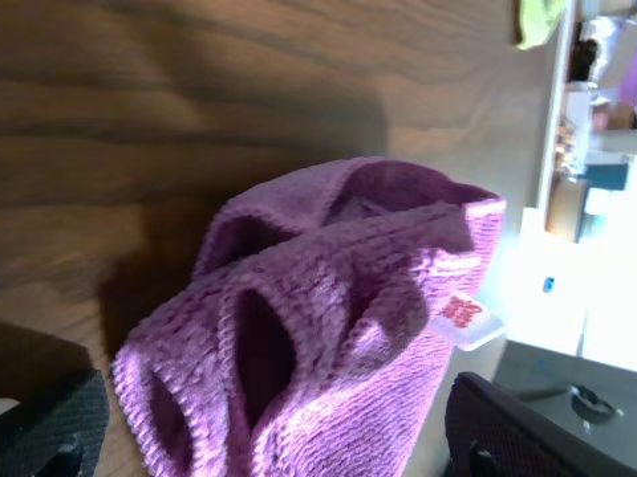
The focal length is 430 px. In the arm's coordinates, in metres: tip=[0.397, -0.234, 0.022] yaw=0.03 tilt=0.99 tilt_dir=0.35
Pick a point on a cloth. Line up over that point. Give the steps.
Cloth: at (278, 370)
Spot straight below the gripper: (266, 391)
Offset right in the image ≈ 0.004 m
Offset up in the image ≈ 0.003 m
Image right, in the arm's axes = (cos(yaw), sin(yaw)) = (cos(0.03), sin(0.03)) = (1.000, 0.030)
Image up, in the arm's axes = (-sin(yaw), cos(yaw)) = (-0.030, 1.000)
Move = offset right × image right + offset up × image up = 0.004 × (1.000, 0.030) + 0.003 × (-0.030, 1.000) = (0.004, 0.003) m
Target = tip + move = (0.397, -0.234) + (0.004, 0.003) = (0.401, -0.231) m
Distance to move = √(0.004² + 0.003²) = 0.005 m
Lined up before moving (within 0.02 m)? 0.005 < 0.02, so yes
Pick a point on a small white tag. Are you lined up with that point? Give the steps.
Small white tag: at (467, 325)
Spot straight below the gripper: (266, 391)
Offset right in the image ≈ 0.044 m
Offset up in the image ≈ 0.008 m
Image right, in the arm's axes = (cos(yaw), sin(yaw)) = (cos(0.03), sin(0.03)) = (1.000, 0.030)
Image up, in the arm's axes = (-sin(yaw), cos(yaw)) = (-0.030, 1.000)
Move = offset right × image right + offset up × image up = 0.044 × (1.000, 0.030) + 0.008 × (-0.030, 1.000) = (0.044, 0.009) m
Target = tip + move = (0.397, -0.234) + (0.044, 0.009) = (0.441, -0.225) m
Distance to move = √(0.044² + 0.009²) = 0.045 m
Lined up (within 0.02 m)? 0.045 ≥ 0.02, so no
